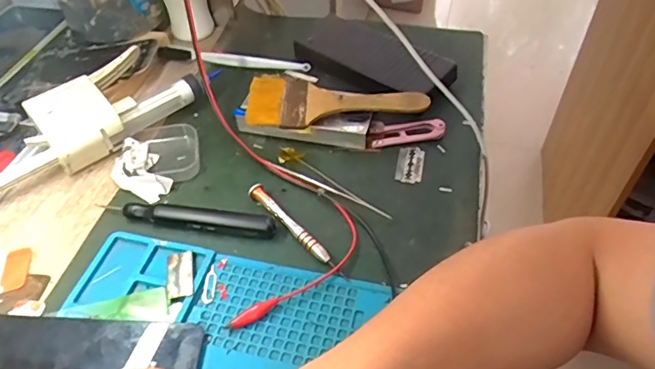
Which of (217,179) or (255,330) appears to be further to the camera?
(217,179)

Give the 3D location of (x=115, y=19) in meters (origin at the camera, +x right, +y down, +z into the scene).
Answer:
(-0.234, -0.183, 0.552)

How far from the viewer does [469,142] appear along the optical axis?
1.475 ft

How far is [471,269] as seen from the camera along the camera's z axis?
0.971ft

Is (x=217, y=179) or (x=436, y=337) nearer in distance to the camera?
(x=436, y=337)

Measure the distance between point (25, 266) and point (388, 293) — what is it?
0.926 ft

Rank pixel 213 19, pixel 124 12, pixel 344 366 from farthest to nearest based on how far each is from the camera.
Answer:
1. pixel 213 19
2. pixel 124 12
3. pixel 344 366

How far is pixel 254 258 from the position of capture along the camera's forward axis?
385 millimetres

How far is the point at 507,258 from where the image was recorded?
0.991 ft

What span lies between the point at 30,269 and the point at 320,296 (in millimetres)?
228

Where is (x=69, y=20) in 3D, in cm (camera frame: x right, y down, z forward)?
(-28.7, -18.3, 55.8)

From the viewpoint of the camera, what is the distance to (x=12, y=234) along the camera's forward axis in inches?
16.06

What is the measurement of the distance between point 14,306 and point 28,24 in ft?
1.381

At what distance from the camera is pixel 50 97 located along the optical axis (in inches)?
16.99

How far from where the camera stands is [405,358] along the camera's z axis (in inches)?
9.82

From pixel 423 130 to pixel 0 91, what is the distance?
0.444 meters

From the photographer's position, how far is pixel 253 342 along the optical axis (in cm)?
33.6

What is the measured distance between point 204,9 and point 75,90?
207 millimetres

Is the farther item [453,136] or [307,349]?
[453,136]

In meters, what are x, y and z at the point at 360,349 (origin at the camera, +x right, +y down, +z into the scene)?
(0.017, 0.084, 0.253)

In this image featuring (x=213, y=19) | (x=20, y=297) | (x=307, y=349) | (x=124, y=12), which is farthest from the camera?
(x=213, y=19)

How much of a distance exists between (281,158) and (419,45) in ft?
0.646

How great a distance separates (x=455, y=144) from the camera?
45.6 cm
